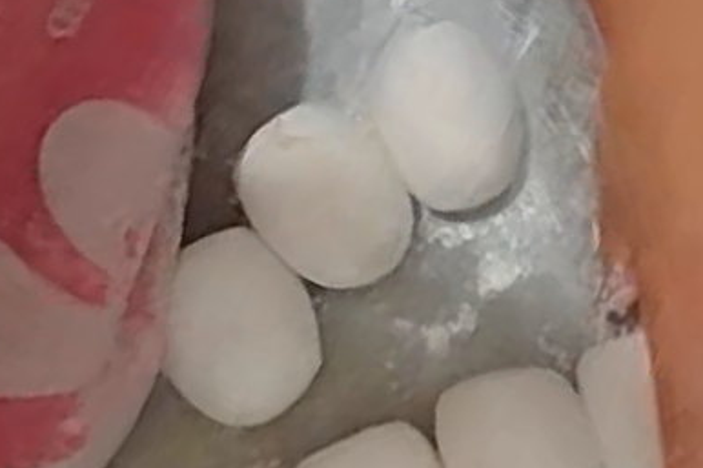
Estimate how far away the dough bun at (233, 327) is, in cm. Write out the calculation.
Opposite edges: (242, 227), (242, 429)
Physical size ≈ 7.0 cm
Size in the image = 429 − 227 = 202 px
Focal length ≈ 1210 px
Depth = focal length × physical size ÷ size in the image = 1210 × 7.0 ÷ 202 = 41.9 cm
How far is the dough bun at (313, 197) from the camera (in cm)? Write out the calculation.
Opposite edges: (273, 117), (381, 280)
Physical size ≈ 6.9 cm
Size in the image = √((381 − 273)² + (280 − 117)²) = 196 px
Depth = focal length × physical size ÷ size in the image = 1210 × 6.9 ÷ 196 = 42.6 cm
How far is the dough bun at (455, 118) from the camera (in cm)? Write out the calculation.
Opposite edges: (447, 21), (447, 216)
Physical size ≈ 7.1 cm
Size in the image = 216 − 21 = 195 px
Depth = focal length × physical size ÷ size in the image = 1210 × 7.1 ÷ 195 = 44.1 cm
